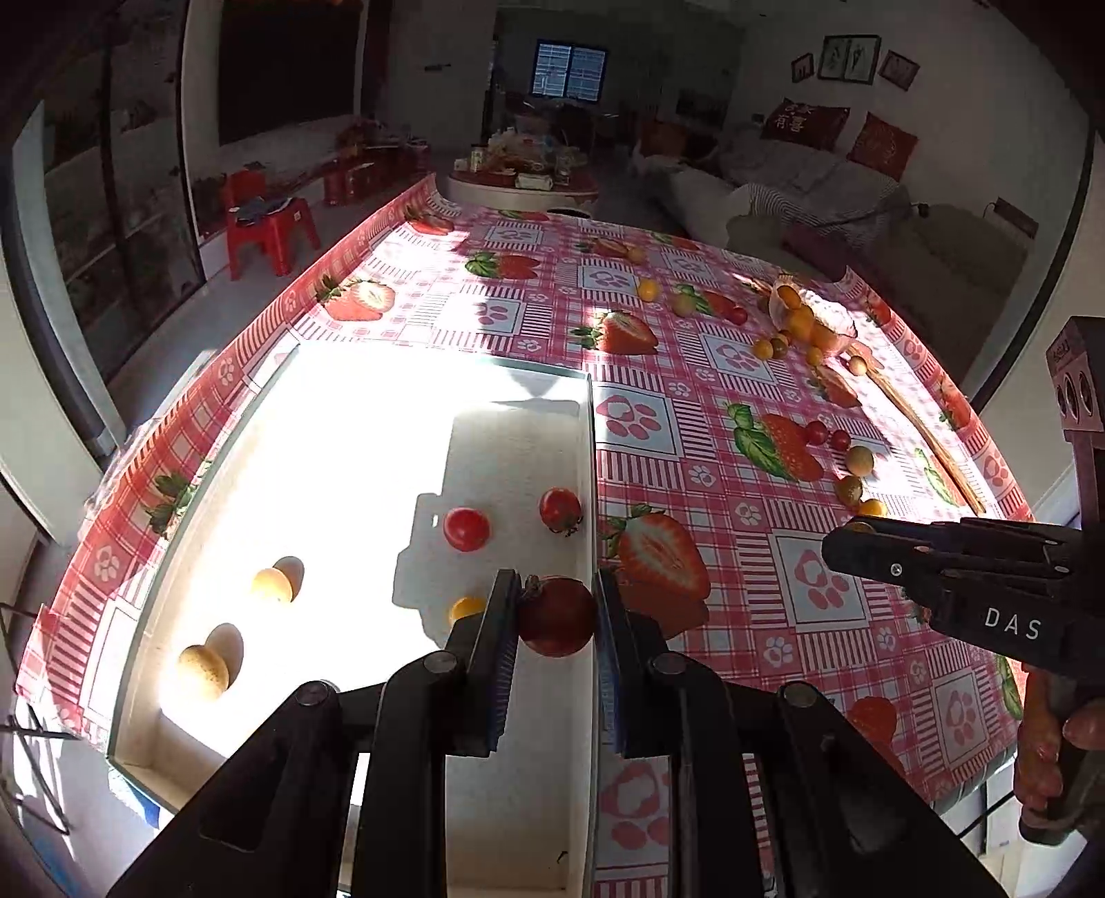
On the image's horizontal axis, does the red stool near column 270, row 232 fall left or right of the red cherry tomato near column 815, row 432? left
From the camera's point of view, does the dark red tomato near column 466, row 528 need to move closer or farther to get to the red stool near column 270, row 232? farther
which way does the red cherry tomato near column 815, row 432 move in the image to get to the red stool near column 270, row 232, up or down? up
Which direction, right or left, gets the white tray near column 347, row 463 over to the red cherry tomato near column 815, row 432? right
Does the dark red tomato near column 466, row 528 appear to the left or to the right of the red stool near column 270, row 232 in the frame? right
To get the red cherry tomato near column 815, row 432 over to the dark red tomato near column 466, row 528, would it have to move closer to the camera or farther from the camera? closer
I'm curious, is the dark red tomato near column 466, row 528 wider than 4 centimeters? no
